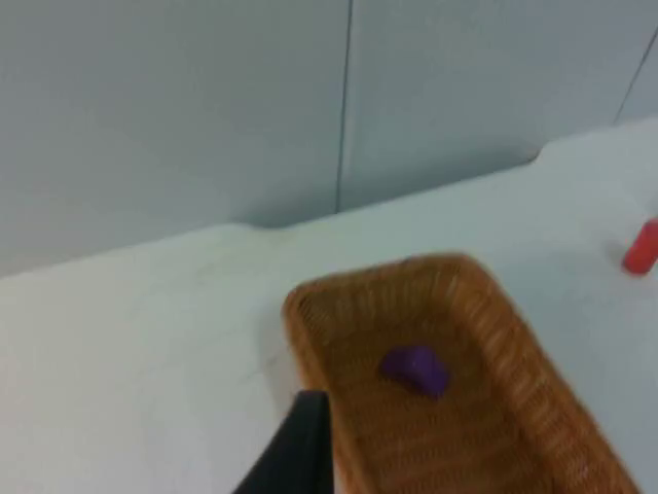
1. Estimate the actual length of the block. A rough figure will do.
Roughly 57 millimeters
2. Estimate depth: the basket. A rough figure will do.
Roughly 571 millimeters
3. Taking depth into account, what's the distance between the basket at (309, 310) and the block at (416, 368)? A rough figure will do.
Roughly 108 millimeters
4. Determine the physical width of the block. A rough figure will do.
Roughly 38 millimeters
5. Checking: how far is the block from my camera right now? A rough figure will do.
Roughly 549 millimeters
